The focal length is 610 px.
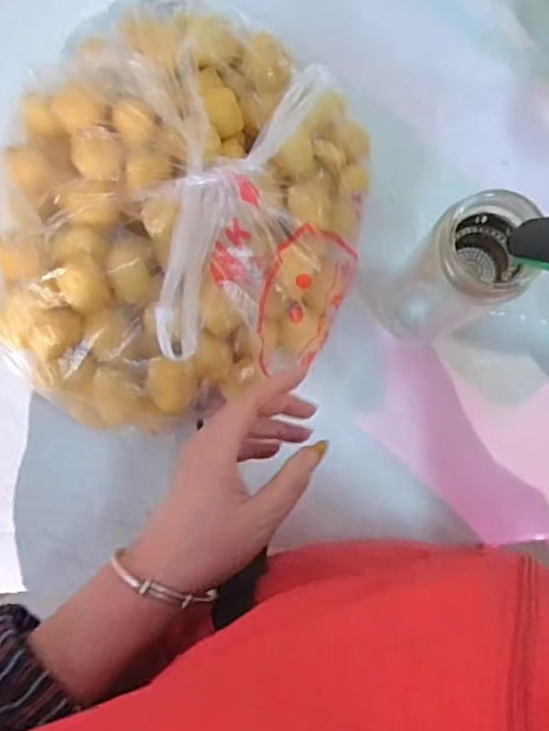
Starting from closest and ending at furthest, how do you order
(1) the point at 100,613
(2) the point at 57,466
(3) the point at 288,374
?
1. (1) the point at 100,613
2. (3) the point at 288,374
3. (2) the point at 57,466

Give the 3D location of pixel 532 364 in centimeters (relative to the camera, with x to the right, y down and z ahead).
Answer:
(21.1, -0.1, 49.0)

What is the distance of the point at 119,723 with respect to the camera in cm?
18.9

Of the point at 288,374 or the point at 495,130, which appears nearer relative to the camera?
the point at 288,374

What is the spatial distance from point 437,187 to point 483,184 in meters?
0.041

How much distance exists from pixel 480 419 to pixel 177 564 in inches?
11.25

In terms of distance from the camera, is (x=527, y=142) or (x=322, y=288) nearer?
(x=322, y=288)

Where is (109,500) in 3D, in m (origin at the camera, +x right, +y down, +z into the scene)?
(-0.131, 0.107, 0.483)

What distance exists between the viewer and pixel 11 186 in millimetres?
454

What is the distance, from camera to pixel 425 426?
0.505m

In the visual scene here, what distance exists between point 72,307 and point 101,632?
0.218m

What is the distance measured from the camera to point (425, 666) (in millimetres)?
217

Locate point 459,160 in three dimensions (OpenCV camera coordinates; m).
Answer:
(0.159, -0.177, 0.522)

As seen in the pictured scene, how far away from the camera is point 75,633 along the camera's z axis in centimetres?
33.1

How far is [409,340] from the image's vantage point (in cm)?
50.5

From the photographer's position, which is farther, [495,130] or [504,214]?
[495,130]

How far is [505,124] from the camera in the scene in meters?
0.527

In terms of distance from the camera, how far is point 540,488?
1.623 ft

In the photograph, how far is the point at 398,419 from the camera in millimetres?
504

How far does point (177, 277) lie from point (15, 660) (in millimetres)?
245

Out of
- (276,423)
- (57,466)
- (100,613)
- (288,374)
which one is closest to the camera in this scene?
(100,613)

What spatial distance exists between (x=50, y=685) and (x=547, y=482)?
39.1cm

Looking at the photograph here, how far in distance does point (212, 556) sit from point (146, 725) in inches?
6.33
